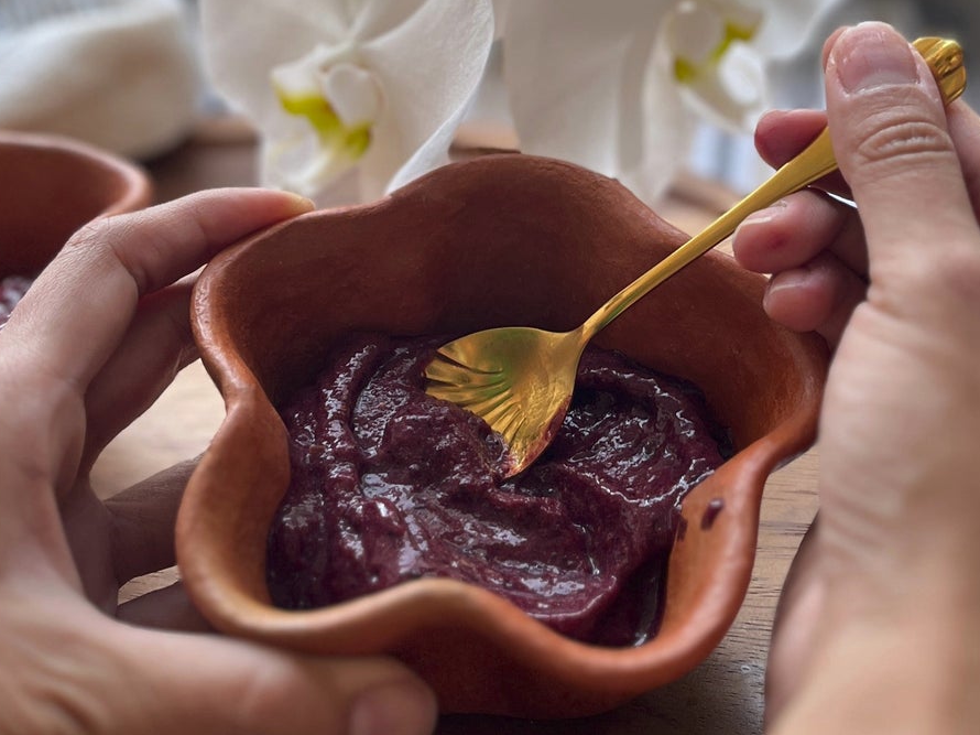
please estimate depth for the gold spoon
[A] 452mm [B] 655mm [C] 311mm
[A] 452mm
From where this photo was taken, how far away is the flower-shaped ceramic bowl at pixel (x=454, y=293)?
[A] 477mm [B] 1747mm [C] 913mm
[A] 477mm
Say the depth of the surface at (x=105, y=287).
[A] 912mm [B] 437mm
[B] 437mm
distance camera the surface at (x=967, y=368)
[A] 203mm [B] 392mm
[B] 392mm
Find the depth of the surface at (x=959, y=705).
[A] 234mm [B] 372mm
[B] 372mm
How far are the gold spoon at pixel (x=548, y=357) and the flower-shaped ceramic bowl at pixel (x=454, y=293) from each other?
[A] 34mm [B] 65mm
[A] 34mm
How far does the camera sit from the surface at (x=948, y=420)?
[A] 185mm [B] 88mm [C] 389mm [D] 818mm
[C] 389mm
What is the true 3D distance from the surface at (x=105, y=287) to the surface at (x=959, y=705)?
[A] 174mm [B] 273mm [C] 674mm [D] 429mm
[A] 174mm
